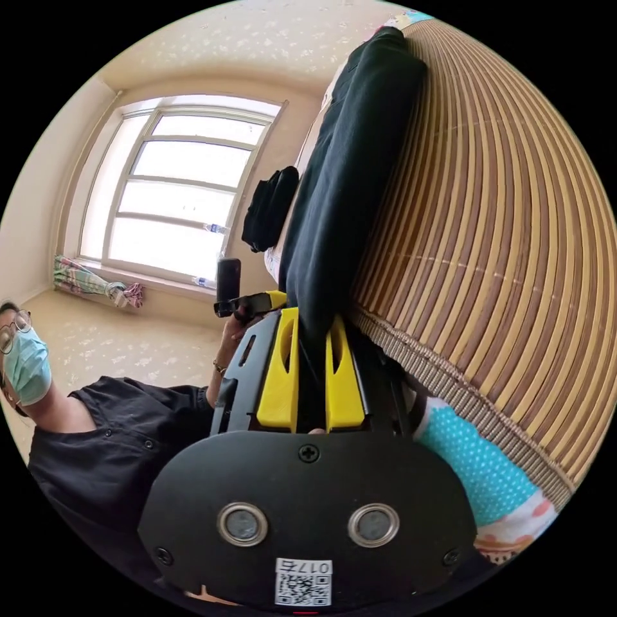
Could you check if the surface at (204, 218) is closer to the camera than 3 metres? yep
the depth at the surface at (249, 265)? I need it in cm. 140.5 centimetres
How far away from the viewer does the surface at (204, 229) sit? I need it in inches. 50.3 inches
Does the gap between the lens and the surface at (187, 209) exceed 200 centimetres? nope
